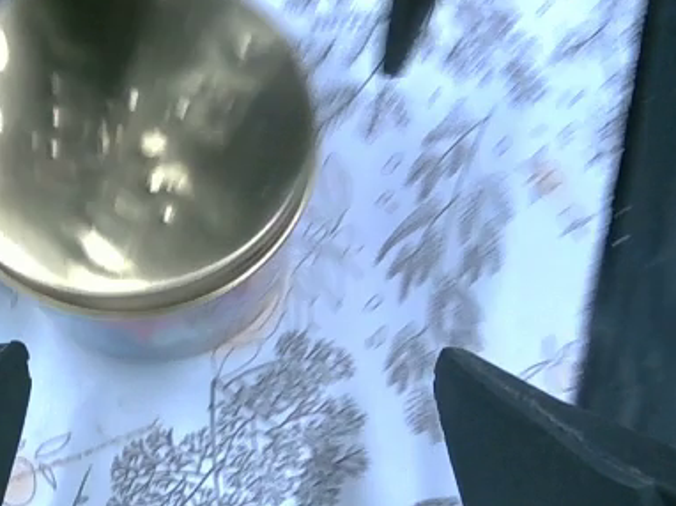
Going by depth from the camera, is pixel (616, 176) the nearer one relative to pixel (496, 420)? no
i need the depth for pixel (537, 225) about 22.6 cm
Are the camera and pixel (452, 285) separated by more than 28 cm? no
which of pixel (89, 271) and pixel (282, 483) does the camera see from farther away pixel (282, 483)
